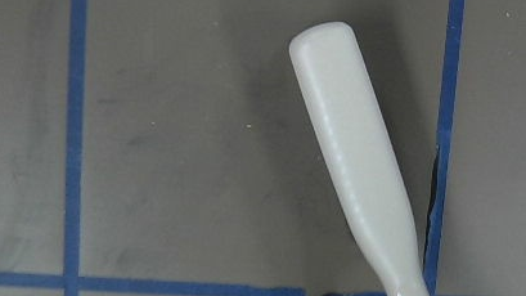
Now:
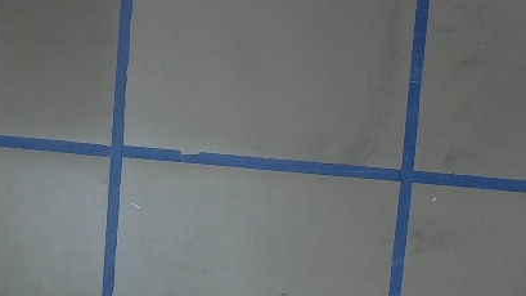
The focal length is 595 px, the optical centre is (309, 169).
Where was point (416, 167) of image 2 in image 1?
[81, 272]
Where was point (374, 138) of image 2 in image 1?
[26, 237]
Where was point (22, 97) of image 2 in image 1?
out of view
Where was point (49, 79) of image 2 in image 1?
out of view
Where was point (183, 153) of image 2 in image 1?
out of view
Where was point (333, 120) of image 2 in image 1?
out of view
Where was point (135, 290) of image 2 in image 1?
out of view
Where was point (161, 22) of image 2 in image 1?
out of view
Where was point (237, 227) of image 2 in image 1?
out of view
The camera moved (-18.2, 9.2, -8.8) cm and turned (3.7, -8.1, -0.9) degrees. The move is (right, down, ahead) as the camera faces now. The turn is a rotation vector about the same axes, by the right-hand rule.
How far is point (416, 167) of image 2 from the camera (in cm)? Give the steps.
Match in image 1: (81, 272)
Lens distortion: small
With the camera's turn undone = (81, 272) rotated by (-3.7, 8.1, 0.9) degrees = (169, 304)
Disparity in x = 169 - 416 = -247 px
Pixels from centre = 169 - 309 = -140 px
Depth = (focal length · move right - pixels from centre · move ahead) / disparity = (595 · (-18.2) - (-140) · (-8.8)) / (-247) = (-10829 - 1232) / (-247) = -12061 / (-247) = 48.8 cm
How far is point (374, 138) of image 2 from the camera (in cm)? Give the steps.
Match in image 1: (26, 237)
Lens distortion: small
With the camera's turn undone = (26, 237) rotated by (-3.7, 8.1, 0.9) degrees = (120, 268)
Disparity in x = 120 - 374 = -254 px
Pixels from centre = 120 - 309 = -189 px
Depth = (focal length · move right - pixels from centre · move ahead) / disparity = (595 · (-18.2) - (-189) · (-8.8)) / (-254) = (-10829 - 1663.2) / (-254) = -12492.2 / (-254) = 49.2 cm
